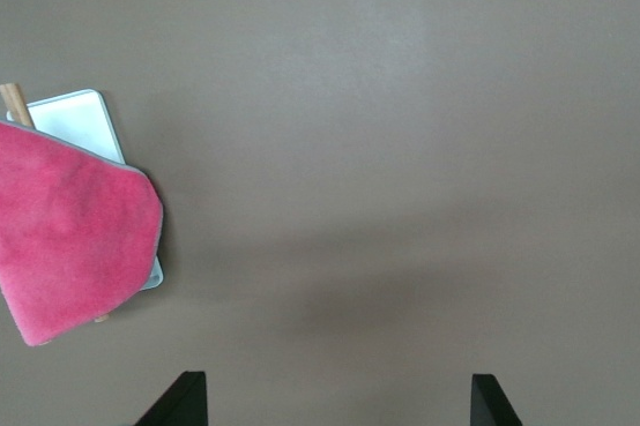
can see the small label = no
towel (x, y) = 72,236
